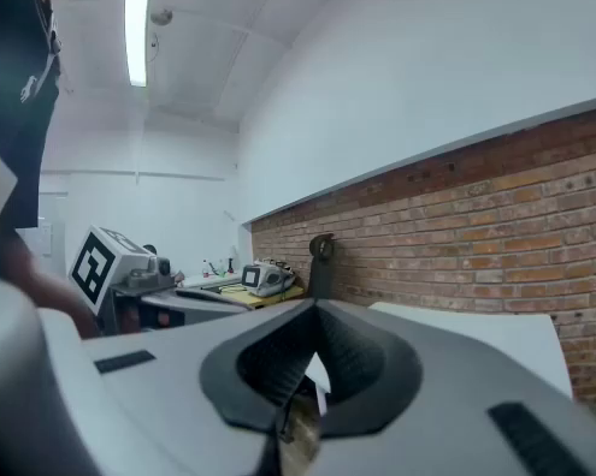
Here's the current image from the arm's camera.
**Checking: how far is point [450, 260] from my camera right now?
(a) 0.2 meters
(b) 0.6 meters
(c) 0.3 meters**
b

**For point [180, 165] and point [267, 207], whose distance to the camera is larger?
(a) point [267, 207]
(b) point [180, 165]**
b

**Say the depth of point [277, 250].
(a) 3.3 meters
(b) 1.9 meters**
b

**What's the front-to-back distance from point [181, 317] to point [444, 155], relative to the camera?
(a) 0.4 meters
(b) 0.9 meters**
a

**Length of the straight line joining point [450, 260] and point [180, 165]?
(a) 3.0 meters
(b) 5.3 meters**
a

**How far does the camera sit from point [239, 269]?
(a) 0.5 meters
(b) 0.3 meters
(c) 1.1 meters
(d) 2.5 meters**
d

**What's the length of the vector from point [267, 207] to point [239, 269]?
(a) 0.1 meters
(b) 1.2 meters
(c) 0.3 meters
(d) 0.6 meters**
b

